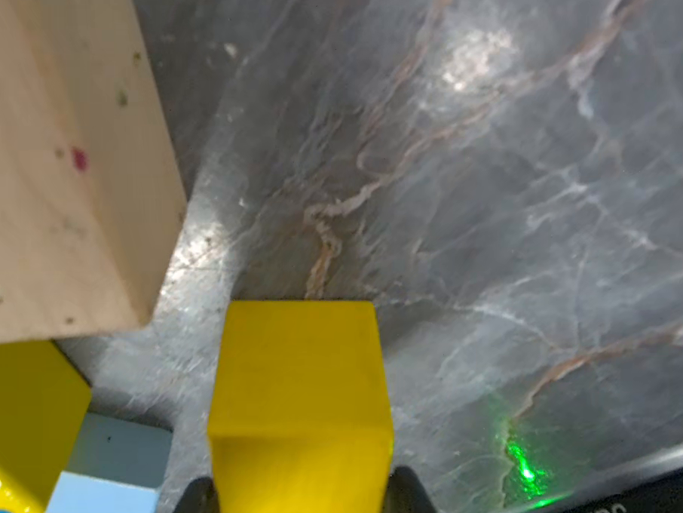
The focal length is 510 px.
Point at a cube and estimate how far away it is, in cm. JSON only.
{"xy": [300, 385], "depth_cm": 9.0}
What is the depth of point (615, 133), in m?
0.087
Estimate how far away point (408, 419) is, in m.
0.126
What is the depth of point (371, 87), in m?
0.083
